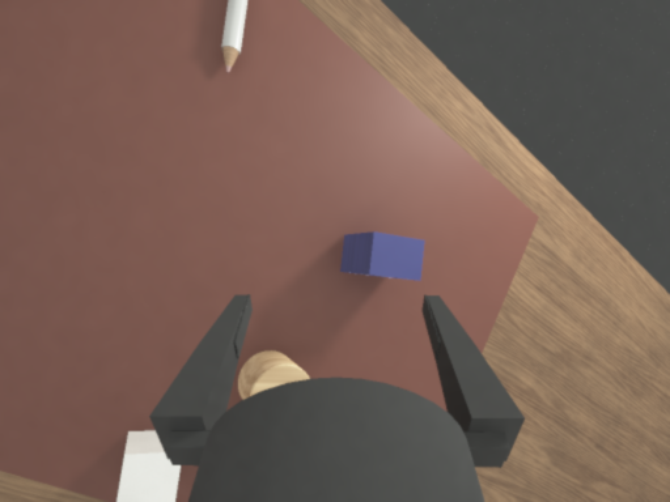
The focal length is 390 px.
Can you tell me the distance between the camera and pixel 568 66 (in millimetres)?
1495

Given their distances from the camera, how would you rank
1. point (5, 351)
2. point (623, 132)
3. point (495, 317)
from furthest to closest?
point (623, 132), point (495, 317), point (5, 351)

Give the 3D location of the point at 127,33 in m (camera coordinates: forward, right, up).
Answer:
(0.251, -0.134, 0.141)

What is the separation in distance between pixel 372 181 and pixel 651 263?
1.949 m

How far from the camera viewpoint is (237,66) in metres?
0.280

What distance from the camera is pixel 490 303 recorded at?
0.379m

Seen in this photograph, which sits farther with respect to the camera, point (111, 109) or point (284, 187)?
point (284, 187)

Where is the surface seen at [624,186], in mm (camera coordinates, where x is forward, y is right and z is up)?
(1639, 1222, 273)

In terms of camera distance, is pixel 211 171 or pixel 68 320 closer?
pixel 68 320

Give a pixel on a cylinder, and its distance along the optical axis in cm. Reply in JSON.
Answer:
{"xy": [267, 373], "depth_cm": 24.8}

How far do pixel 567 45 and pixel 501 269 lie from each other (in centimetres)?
155.3

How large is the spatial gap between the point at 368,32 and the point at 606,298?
1.304ft

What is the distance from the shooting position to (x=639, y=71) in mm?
1686

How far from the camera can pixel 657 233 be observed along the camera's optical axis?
68.36 inches

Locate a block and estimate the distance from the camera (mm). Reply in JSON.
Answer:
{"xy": [382, 255], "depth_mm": 274}

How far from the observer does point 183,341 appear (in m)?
0.264

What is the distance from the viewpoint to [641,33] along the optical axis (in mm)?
1695

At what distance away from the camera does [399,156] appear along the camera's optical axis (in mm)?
337

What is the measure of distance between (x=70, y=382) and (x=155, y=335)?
53mm
